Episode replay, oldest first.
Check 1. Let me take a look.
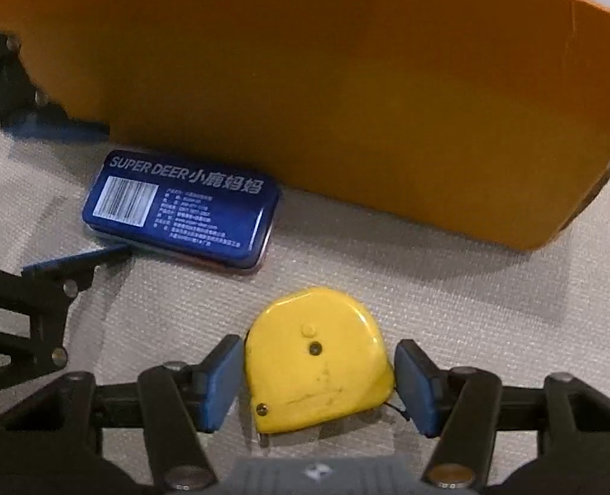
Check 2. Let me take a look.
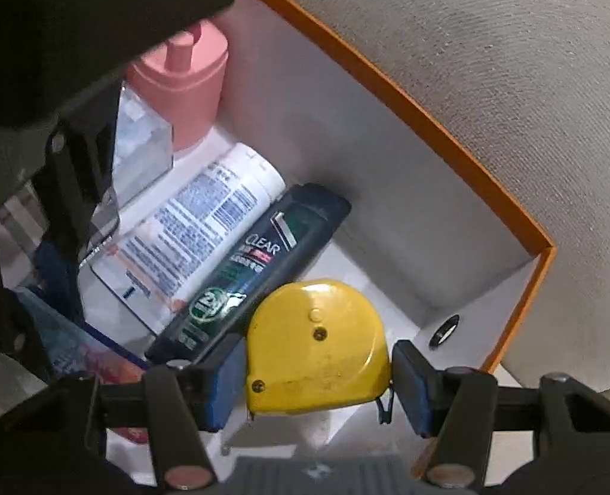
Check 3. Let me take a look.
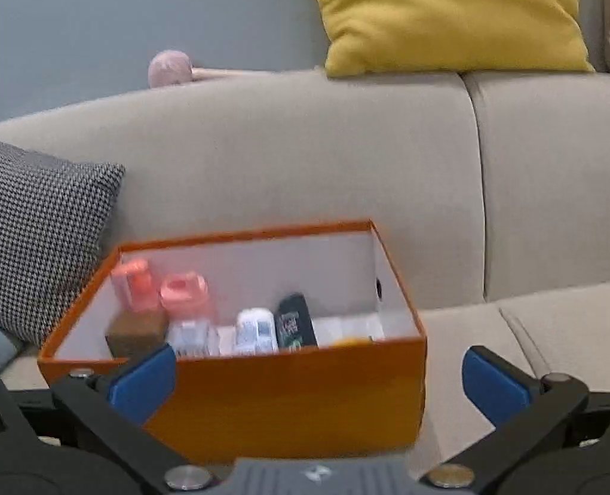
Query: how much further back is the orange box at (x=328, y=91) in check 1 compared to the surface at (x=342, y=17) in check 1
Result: 2.6 cm.
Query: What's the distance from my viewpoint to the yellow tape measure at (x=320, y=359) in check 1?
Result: 12.8 cm.
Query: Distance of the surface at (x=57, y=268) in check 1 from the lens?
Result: 13.7 cm.
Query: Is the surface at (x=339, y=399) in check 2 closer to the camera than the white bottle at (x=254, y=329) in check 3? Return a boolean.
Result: True
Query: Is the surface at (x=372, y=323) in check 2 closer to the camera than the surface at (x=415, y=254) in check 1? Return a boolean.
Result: True
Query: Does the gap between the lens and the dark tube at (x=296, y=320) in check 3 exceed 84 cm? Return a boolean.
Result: False
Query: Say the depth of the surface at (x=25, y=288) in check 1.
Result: 12.2 cm.
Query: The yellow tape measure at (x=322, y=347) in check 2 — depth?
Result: 13.0 cm.
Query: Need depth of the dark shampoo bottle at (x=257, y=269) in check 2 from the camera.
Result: 22.5 cm.
